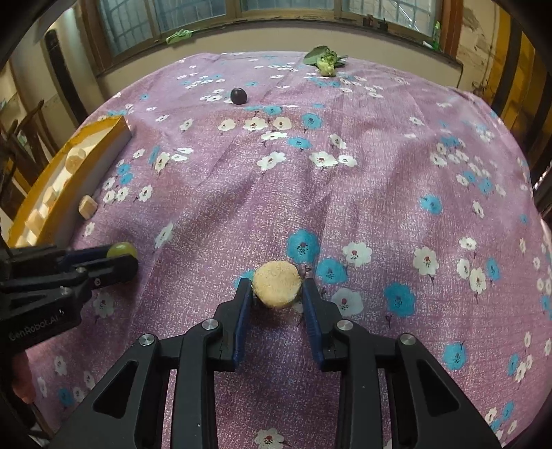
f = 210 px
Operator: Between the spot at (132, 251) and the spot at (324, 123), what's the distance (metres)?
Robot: 0.22 m.
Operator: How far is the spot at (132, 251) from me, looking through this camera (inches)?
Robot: 5 in.
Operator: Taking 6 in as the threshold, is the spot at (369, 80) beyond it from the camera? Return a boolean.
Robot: True
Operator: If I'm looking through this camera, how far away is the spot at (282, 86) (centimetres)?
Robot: 29 cm.
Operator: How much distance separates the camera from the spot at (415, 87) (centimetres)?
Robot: 32 cm.
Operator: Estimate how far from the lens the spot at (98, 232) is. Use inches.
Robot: 6 in.
